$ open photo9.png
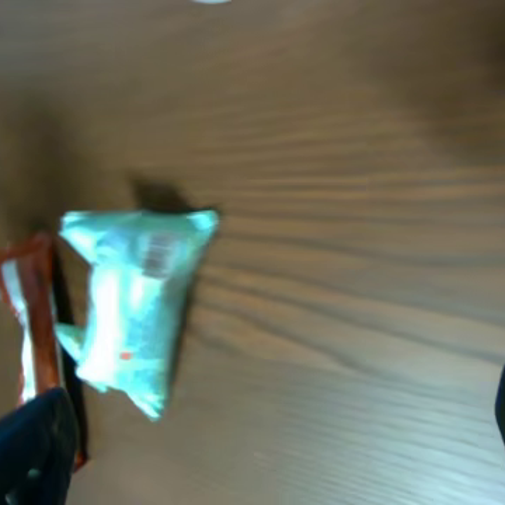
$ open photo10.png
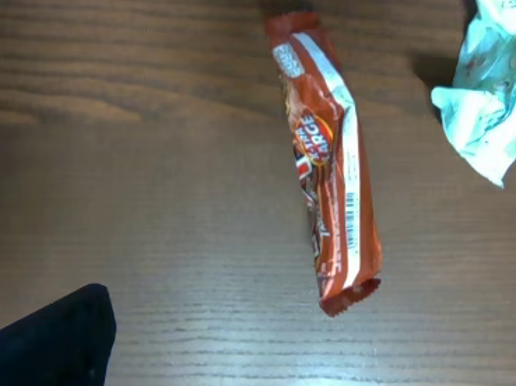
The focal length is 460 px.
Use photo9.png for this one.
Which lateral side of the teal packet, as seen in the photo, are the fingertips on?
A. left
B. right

B. right

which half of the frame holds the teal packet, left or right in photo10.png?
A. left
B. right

B. right

